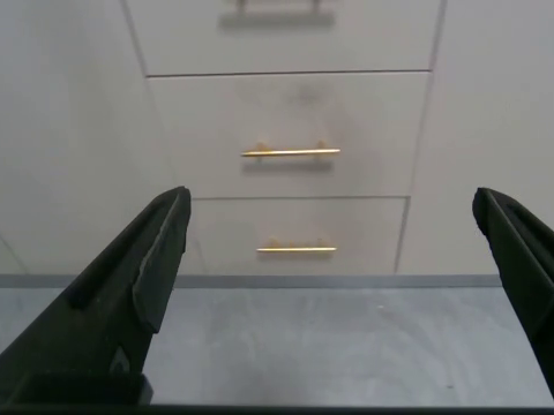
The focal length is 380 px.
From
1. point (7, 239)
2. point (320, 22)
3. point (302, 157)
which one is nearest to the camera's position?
point (320, 22)

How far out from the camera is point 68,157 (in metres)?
0.680

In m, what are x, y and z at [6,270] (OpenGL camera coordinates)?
(-0.635, -0.149, -0.941)

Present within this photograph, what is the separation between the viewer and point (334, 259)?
0.835 m

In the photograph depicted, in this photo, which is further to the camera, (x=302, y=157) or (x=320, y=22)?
(x=302, y=157)

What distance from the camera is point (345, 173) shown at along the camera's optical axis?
65.8 centimetres

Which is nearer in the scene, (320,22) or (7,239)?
(320,22)

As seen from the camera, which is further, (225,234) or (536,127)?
(225,234)

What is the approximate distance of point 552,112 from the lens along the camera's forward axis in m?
0.549

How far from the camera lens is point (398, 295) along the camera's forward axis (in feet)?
2.676

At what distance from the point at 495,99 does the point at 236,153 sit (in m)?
0.417

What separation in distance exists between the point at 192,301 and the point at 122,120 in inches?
16.60

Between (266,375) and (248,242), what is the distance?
261 millimetres

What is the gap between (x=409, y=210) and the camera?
0.707 metres

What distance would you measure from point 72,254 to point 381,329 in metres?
0.691

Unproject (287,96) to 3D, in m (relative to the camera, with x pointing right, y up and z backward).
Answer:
(0.018, 0.167, -0.566)

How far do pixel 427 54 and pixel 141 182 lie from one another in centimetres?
52.4

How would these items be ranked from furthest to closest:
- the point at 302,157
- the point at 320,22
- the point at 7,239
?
the point at 7,239, the point at 302,157, the point at 320,22

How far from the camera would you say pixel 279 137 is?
61.7cm

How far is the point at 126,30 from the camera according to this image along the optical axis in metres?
0.521

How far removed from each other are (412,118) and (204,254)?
1.696 feet

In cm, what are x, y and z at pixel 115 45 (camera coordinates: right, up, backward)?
(-22.0, 22.4, -53.6)

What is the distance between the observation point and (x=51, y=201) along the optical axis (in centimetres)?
75.8
